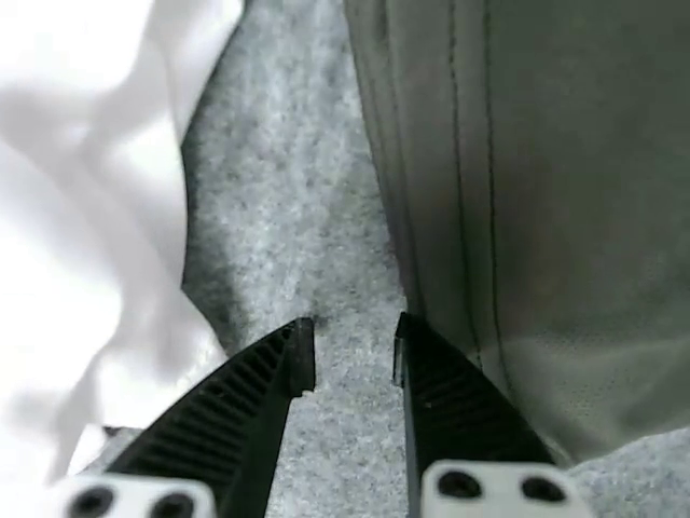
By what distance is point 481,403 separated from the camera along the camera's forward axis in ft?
0.305

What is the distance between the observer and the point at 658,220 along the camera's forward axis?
0.371 ft

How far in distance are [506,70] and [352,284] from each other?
0.060 meters

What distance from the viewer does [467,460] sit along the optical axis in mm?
80

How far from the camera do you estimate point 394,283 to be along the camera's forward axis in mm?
125

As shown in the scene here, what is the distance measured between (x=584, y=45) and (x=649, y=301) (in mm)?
63

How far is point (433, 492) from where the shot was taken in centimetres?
7.2

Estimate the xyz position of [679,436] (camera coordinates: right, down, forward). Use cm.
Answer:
(10.8, 5.7, 15.2)

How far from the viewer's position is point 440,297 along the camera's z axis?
0.123m

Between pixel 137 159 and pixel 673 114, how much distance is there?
0.373 ft

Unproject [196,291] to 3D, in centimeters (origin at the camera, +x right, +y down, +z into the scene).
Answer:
(-3.5, 1.0, 12.5)

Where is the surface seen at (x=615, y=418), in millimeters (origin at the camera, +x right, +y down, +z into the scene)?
(76, 44, 132)

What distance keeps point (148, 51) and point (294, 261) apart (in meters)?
0.056

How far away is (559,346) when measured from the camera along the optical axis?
0.408 ft

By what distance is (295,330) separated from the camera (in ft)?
0.401

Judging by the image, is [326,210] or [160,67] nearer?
[160,67]

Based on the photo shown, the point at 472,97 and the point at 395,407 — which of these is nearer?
the point at 472,97

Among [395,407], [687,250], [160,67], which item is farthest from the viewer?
[395,407]

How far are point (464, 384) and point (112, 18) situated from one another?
0.092 meters

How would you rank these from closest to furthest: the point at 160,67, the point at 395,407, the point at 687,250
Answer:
the point at 160,67 → the point at 687,250 → the point at 395,407

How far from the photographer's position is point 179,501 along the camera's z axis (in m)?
0.072

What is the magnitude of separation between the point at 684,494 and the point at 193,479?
17.2 centimetres

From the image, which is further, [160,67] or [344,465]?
[344,465]
